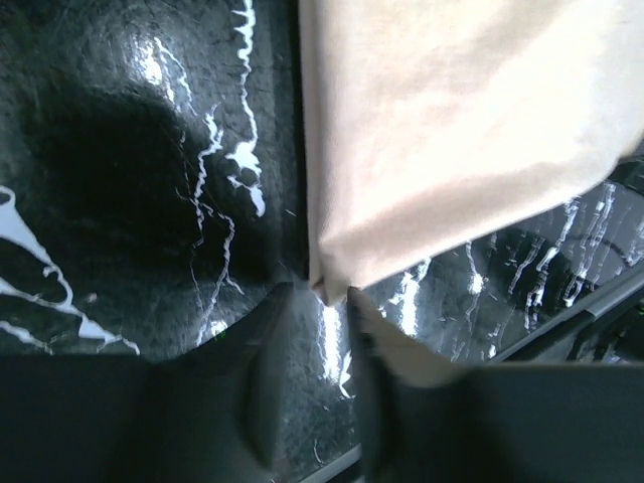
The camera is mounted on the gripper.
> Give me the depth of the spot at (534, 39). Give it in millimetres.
156 mm
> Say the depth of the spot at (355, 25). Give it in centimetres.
11.6 cm
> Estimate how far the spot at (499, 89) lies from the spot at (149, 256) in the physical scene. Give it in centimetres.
14.6 cm
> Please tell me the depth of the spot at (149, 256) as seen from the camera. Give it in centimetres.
12.2 cm
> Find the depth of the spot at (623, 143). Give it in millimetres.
236 mm
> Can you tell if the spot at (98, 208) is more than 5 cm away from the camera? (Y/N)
Y
